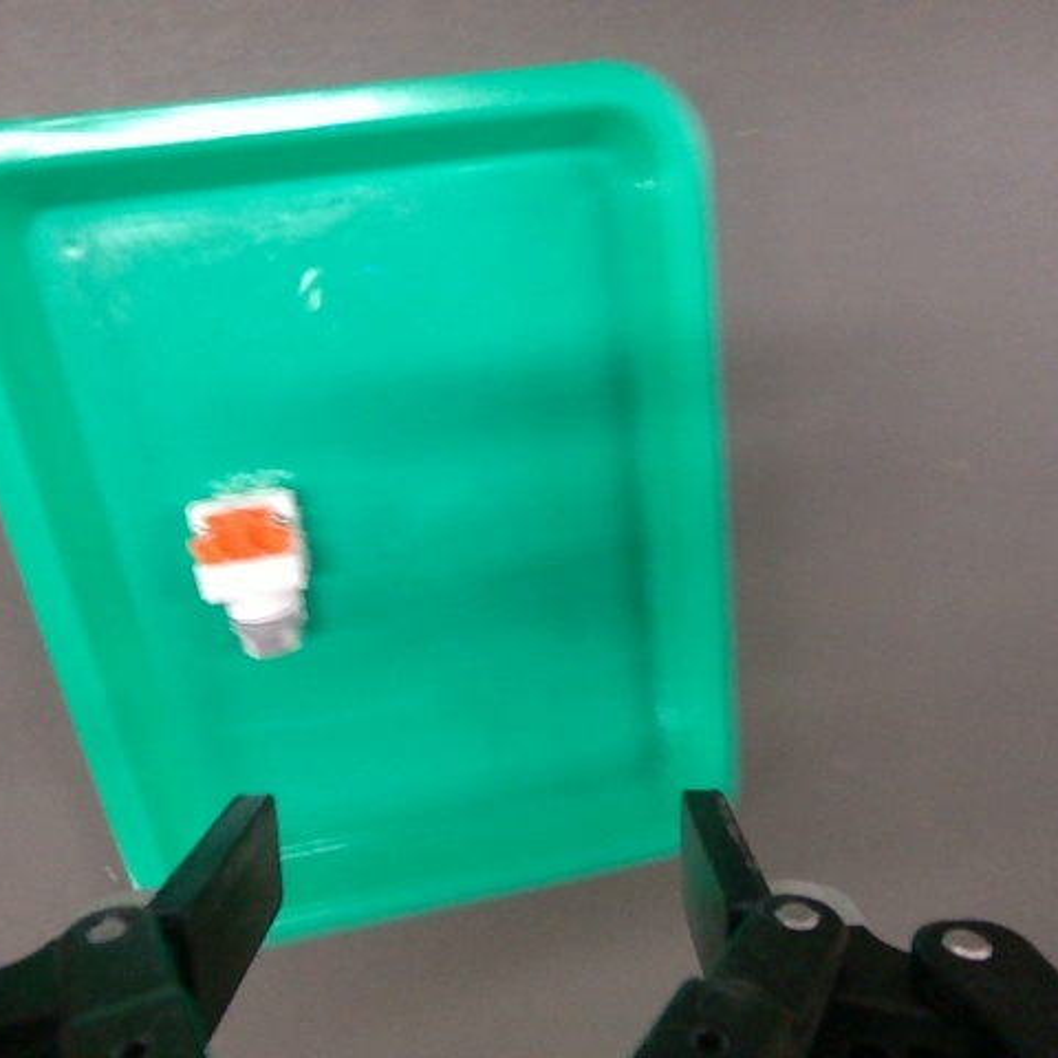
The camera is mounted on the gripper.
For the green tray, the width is 26.1cm.
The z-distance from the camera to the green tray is 32.3cm.
